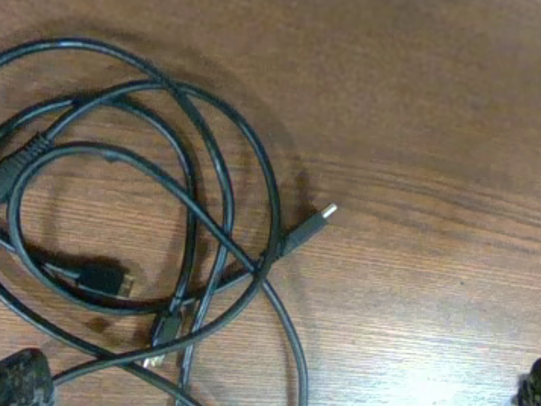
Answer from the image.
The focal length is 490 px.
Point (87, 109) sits 0.26 meters from the camera.
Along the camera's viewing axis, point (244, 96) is 0.28 meters out.
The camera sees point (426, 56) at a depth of 0.31 meters.
